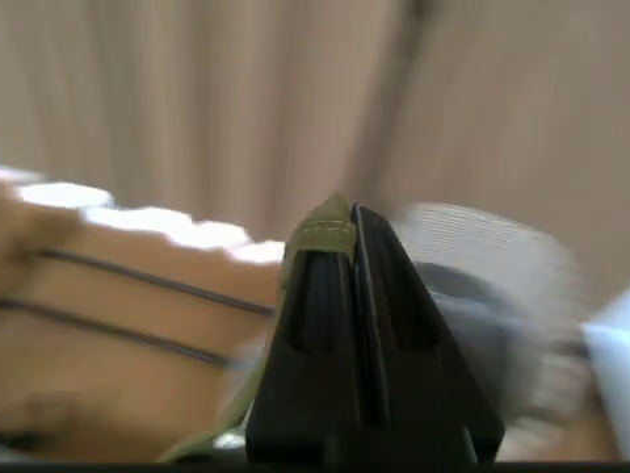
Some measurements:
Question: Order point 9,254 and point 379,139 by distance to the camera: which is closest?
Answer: point 379,139

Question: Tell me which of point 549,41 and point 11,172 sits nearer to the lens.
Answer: point 549,41

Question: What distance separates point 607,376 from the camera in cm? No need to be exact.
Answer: 101 cm

